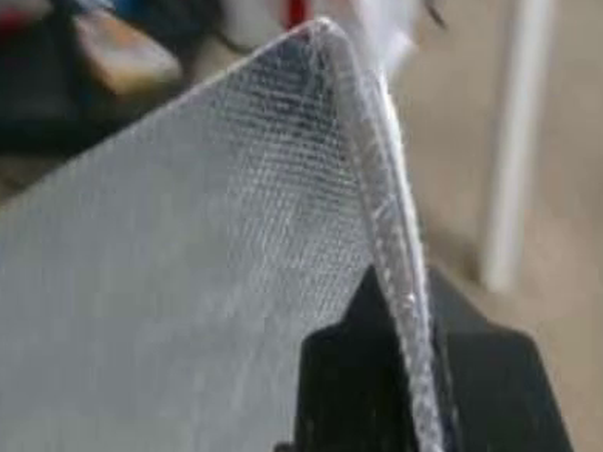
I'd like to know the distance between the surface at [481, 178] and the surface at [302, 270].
87.9 centimeters
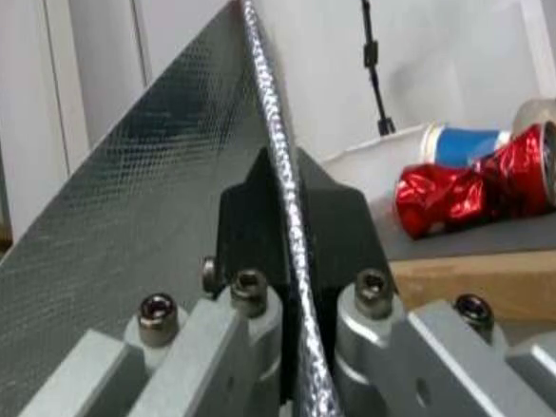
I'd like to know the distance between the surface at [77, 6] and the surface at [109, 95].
23.2 centimeters
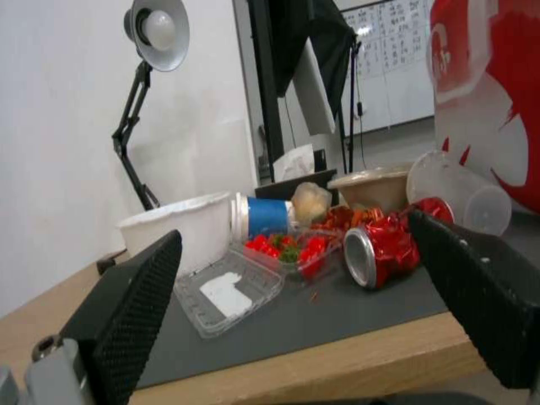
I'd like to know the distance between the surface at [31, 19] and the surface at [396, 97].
262.0 centimeters
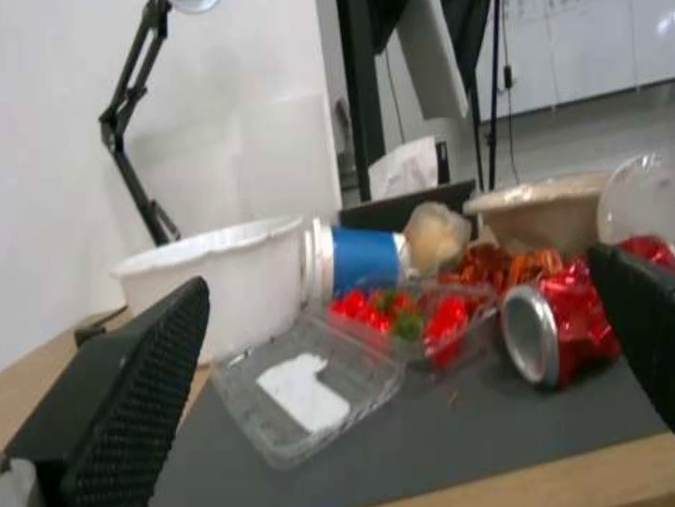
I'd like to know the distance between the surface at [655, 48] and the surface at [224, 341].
296.3 centimeters
